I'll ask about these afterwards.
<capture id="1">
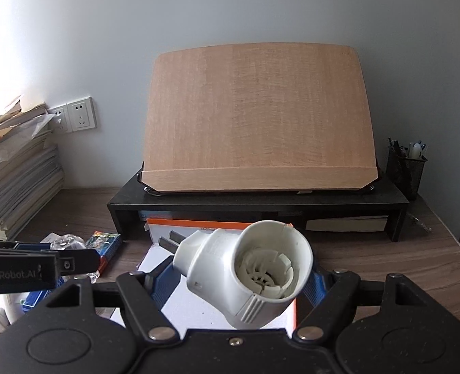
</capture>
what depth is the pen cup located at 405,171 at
Close to 43.7 cm.
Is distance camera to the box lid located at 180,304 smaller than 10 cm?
No
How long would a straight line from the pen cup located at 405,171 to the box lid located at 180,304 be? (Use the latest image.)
Around 48.6 cm.
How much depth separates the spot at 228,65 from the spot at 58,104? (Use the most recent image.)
By about 13.7 cm.
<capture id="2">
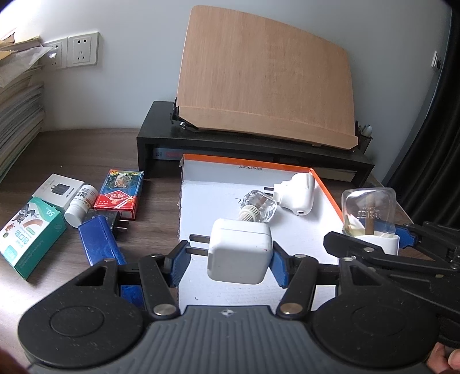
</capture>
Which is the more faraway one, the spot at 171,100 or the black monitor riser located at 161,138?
The spot at 171,100, I'd say.
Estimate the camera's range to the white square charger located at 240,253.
Roughly 12.5 cm.
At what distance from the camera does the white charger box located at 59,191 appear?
Approximately 23.9 cm.
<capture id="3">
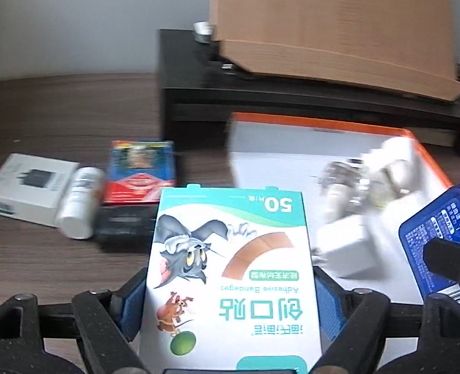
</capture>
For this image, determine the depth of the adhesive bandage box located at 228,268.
Its depth is about 13.3 cm.
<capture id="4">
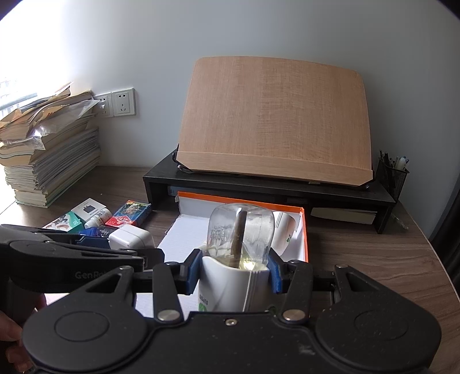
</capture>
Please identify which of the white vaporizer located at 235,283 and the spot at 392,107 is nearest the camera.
the white vaporizer located at 235,283
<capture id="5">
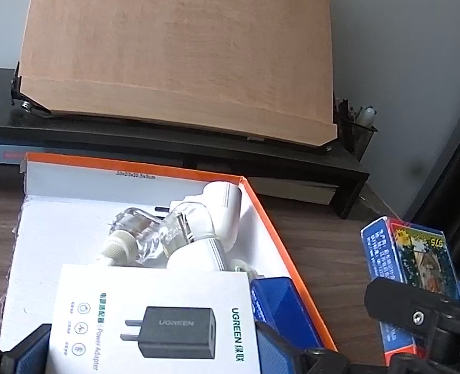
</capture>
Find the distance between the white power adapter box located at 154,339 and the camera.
Close to 12.3 cm.
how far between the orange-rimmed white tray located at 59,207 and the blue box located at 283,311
Estimated: 23.4 cm.
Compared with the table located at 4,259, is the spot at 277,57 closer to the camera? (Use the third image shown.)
No
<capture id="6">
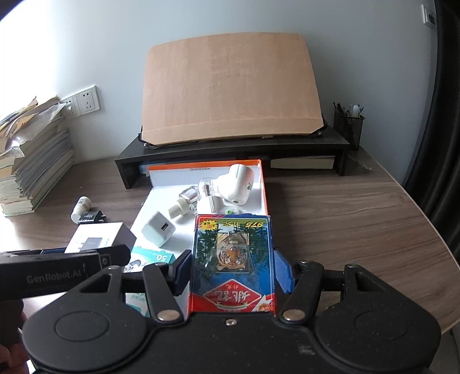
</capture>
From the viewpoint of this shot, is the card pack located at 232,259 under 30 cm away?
Yes
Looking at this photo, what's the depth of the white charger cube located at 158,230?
Somewhere near 27.9 cm.
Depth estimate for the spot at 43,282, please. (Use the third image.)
Its depth is about 22.5 cm.
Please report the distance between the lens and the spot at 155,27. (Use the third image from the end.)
It's 41.2 cm away.
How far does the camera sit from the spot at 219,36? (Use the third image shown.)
34.3 cm from the camera.
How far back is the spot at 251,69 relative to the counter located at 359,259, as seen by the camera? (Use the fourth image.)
by 9.1 cm
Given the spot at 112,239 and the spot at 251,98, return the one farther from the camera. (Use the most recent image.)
The spot at 251,98 is more distant.
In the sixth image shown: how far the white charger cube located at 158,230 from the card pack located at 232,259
It comes to 17.7 cm.
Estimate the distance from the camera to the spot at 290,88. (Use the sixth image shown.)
I'd estimate 40.4 cm.
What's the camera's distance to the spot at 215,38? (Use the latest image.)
The depth is 40.2 cm.
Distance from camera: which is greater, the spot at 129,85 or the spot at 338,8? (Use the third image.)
The spot at 129,85 lies farther out.
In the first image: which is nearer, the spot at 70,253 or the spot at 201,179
The spot at 70,253, I think.
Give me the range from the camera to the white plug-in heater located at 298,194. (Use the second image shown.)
The depth is 31.2 cm.
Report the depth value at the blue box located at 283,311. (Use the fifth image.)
The camera is 26.6 cm from the blue box located at 283,311.
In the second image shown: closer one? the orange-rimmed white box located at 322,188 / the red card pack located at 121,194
The red card pack sits closer.
